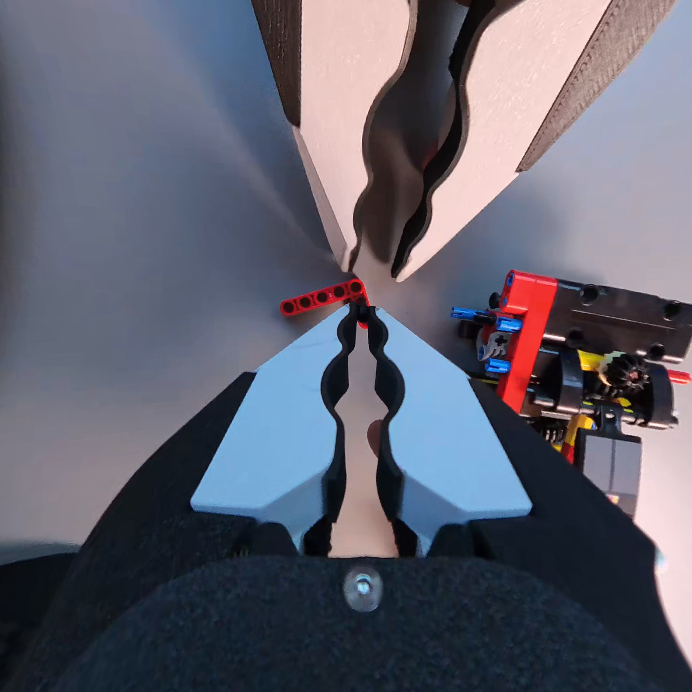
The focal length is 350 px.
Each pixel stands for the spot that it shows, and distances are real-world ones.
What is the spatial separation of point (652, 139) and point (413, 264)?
0.128 m

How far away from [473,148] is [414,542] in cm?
19.4

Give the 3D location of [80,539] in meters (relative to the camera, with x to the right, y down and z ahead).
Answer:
(-0.139, 0.102, 0.196)

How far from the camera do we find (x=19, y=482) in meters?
0.188

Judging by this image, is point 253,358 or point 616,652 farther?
point 253,358

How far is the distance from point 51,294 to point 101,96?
87mm

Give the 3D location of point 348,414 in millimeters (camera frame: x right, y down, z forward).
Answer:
(2, 35, 181)

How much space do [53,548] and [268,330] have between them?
0.166 meters

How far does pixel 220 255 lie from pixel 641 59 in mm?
203

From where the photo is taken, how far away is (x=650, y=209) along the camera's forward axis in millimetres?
157

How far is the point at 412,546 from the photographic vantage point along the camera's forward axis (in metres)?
0.198

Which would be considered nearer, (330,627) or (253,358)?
(330,627)

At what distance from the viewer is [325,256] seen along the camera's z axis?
0.534 feet

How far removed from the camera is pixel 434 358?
10.1 cm

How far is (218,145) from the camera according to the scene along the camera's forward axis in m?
0.152

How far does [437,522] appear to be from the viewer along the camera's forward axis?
0.221 ft

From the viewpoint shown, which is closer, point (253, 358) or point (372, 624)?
point (372, 624)

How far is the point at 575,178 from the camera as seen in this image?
0.154m

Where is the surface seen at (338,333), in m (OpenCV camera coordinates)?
(-0.002, -0.004, 0.114)

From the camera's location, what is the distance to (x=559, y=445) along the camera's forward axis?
0.491ft

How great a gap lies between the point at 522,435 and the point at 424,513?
0.091ft
